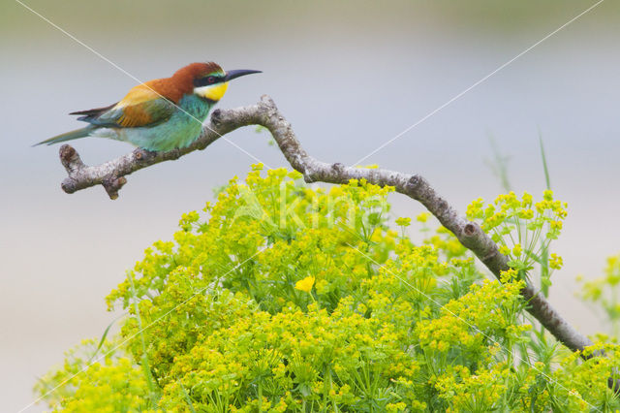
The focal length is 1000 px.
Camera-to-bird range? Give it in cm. about 106.5 cm
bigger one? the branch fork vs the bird the branch fork
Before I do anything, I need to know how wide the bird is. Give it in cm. about 7.5 cm
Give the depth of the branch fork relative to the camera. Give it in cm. about 105.6 cm
